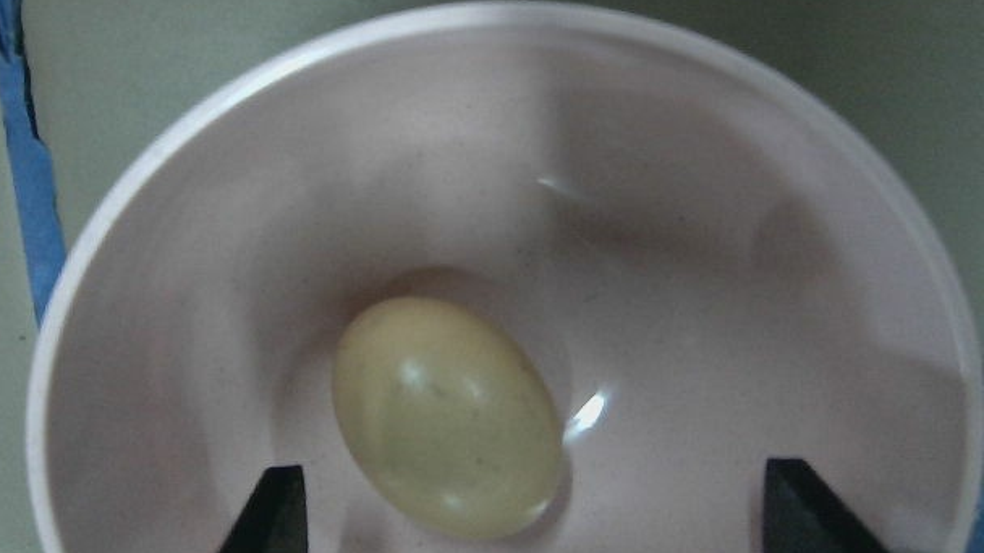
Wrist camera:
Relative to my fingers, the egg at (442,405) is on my left.
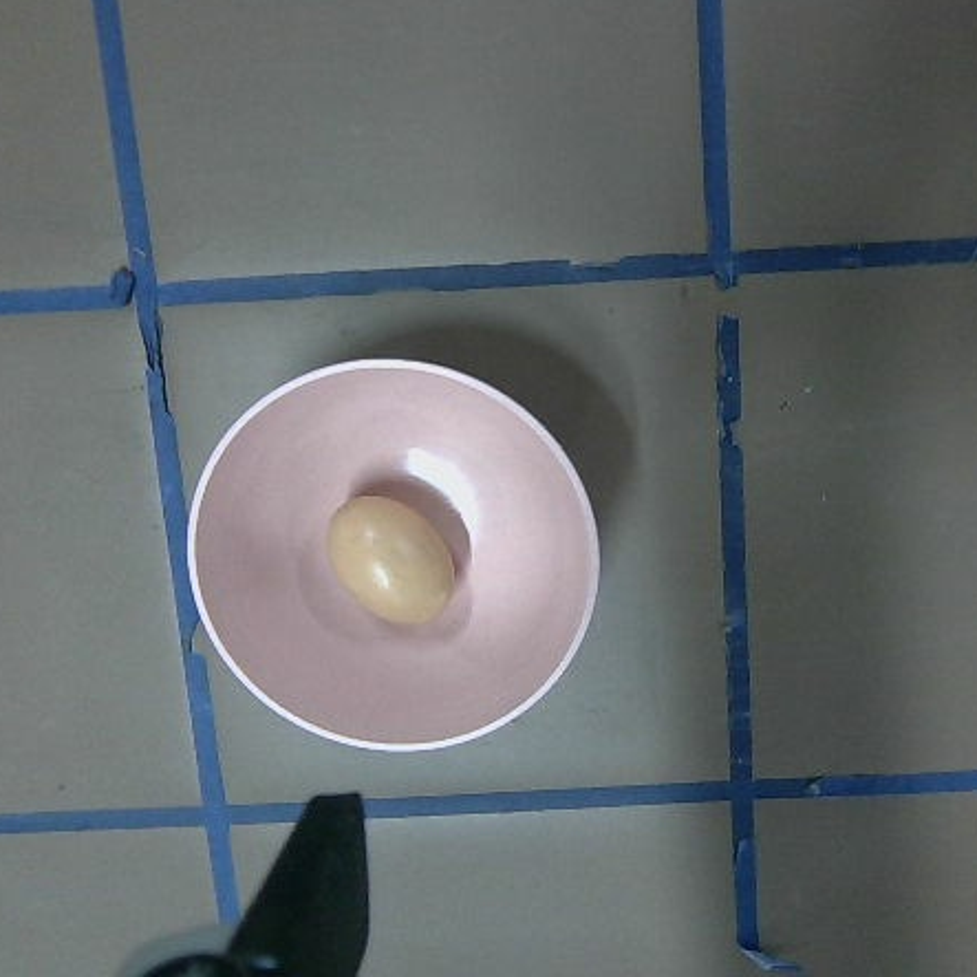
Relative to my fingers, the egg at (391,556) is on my left.
